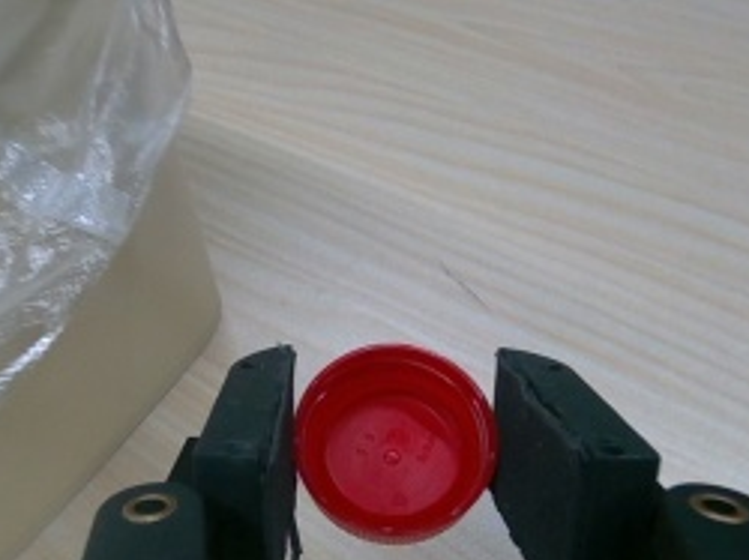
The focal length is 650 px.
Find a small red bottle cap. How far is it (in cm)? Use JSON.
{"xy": [393, 423], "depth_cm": 9.7}
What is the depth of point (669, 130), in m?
0.24
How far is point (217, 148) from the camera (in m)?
0.26
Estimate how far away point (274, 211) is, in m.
0.23
